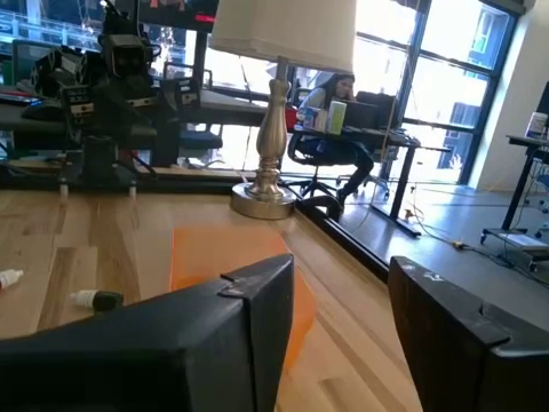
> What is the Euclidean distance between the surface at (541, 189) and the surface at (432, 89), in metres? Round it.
That's roughly 1.71 m.
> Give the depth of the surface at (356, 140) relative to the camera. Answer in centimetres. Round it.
285 cm or so.
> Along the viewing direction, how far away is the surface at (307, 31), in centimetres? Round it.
Approximately 54 cm.
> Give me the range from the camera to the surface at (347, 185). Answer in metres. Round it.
Somewhere near 3.42 m.
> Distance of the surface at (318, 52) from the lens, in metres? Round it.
0.55 m, roughly.
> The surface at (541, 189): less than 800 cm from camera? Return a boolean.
True
